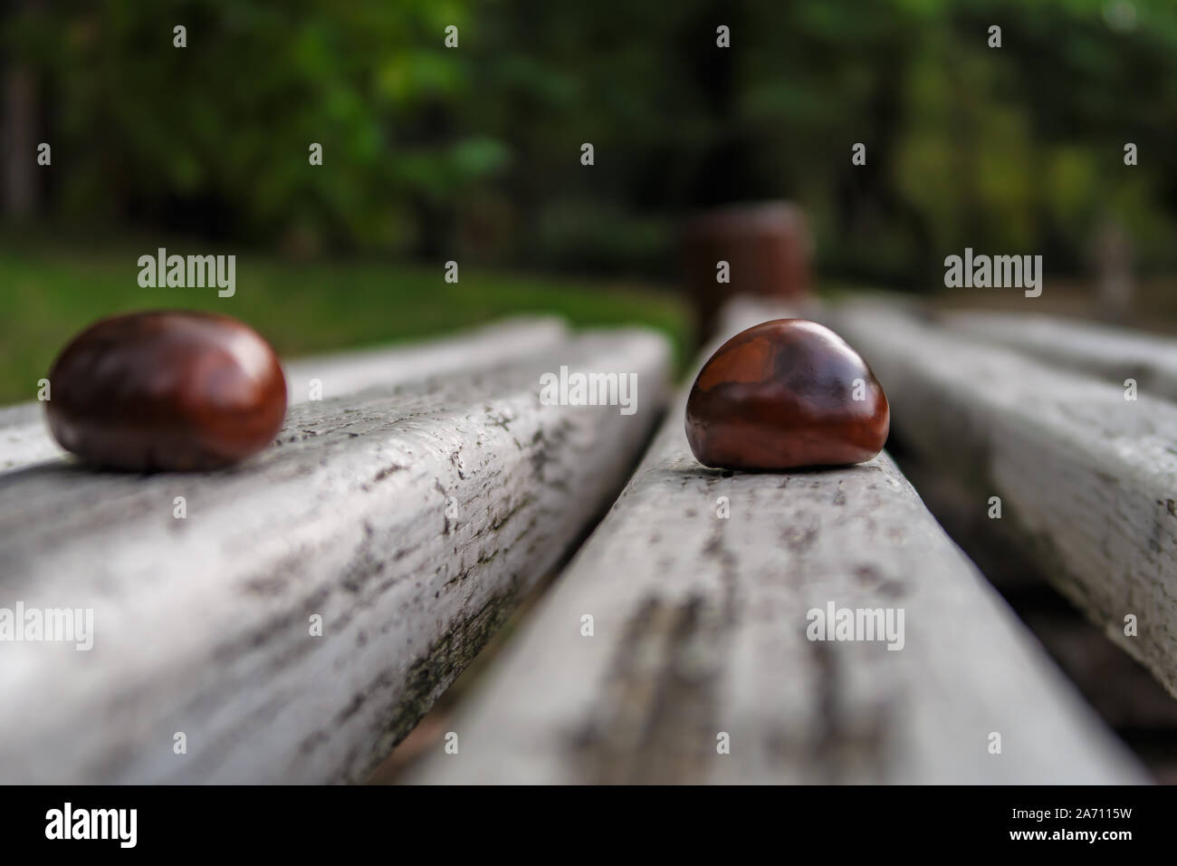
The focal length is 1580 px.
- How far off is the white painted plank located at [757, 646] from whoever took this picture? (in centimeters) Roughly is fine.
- 17 centimeters.
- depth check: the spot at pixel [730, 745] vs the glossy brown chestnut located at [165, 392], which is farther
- The glossy brown chestnut located at [165, 392].
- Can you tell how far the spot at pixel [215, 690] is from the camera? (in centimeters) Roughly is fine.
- 17 centimeters.
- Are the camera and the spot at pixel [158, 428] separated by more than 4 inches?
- Yes.
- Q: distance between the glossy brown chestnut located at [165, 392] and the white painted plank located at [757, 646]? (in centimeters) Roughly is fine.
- 9 centimeters.
